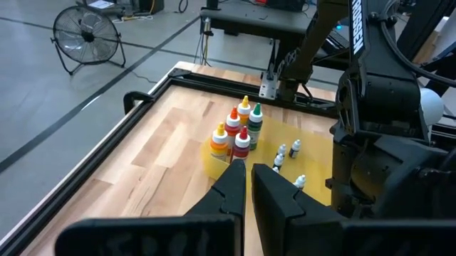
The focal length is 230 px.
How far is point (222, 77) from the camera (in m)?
0.80
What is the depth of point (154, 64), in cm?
270.2
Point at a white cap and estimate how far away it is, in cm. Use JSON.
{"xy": [279, 158], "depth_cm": 48.5}
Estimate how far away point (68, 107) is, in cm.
194.3
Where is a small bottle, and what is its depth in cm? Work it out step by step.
Position in the image: (219, 145)
Endpoints: (217, 159), (220, 123)
Size in the image = √((220 − 217)² + (159 − 123)²) = 36 px
True size ≈ 7.2 cm
Depth = focal length × true size ÷ size in the image = 230 × 7.2 ÷ 36 = 46.0 cm
